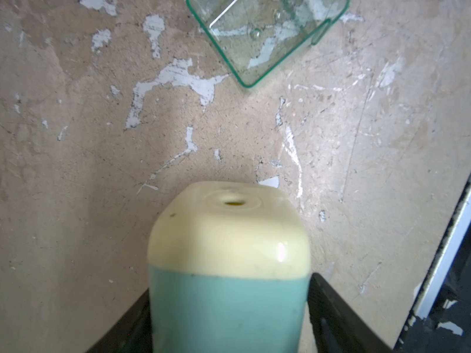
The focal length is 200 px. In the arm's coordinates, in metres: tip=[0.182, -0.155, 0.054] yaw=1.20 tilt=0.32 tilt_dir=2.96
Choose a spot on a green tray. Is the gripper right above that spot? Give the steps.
Green tray: at (255, 31)
Where the gripper would land: (246, 237)
Offset right in the picture ≈ 0.005 m
Offset up in the picture ≈ 0.126 m
Picture right, in the arm's axes = (cos(yaw), sin(yaw)) = (cos(1.20), sin(1.20)) = (0.362, 0.932)
Picture up, in the arm's axes = (-sin(yaw), cos(yaw)) = (-0.932, 0.362)
Move = offset right × picture right + offset up × picture up = 0.005 × (0.362, 0.932) + 0.126 × (-0.932, 0.362) = (-0.116, 0.050) m
Target = tip + move = (0.182, -0.155) + (-0.116, 0.050) = (0.066, -0.105) m
Distance to move = √((-0.116)² + 0.050²) = 0.126 m
Lined up (within 0.02 m)? 0.126 ≥ 0.02, so no
